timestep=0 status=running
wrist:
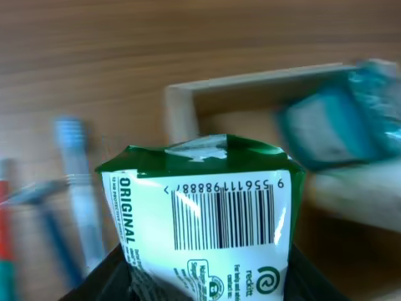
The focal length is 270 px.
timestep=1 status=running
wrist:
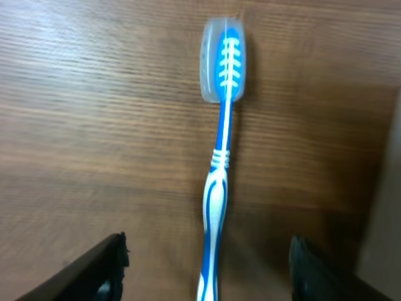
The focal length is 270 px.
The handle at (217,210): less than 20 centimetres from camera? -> yes
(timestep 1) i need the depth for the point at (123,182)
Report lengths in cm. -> 16 centimetres
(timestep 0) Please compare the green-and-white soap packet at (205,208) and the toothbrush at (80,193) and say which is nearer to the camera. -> the green-and-white soap packet
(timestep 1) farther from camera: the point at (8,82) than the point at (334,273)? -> yes
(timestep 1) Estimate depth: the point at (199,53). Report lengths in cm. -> 14 centimetres
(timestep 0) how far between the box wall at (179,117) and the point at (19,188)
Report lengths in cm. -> 19 centimetres
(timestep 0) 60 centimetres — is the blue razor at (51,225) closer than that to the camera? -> yes
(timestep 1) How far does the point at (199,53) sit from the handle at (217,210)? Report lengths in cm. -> 8 centimetres
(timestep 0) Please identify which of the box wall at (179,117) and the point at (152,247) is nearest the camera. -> the point at (152,247)
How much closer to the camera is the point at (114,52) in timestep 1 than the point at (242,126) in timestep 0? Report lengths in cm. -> 16 centimetres
